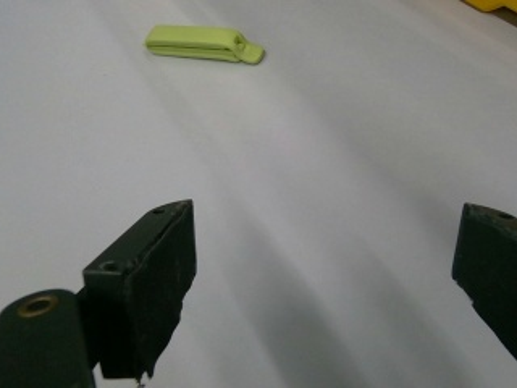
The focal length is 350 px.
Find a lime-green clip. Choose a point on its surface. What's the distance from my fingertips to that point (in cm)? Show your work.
Where the fingertips would meet: pixel (318, 214), depth: about 11.2 cm
Lime-green clip: pixel (218, 44), depth: about 18.2 cm
Ahead = object depth - fingertip depth = 18.2 - 11.2 = 7.0 cm
Right of the fingertips: about -4.6 cm
Down from the fingertips: about -8.4 cm
Distance = sqrt(ahead^2 + right^2 + down^2) = sqrt(7.0^2 + (-4.6)^2 + (-8.4)^2) = 11.9 cm
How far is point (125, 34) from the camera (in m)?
0.212
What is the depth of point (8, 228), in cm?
15.2
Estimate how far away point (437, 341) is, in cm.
11.5
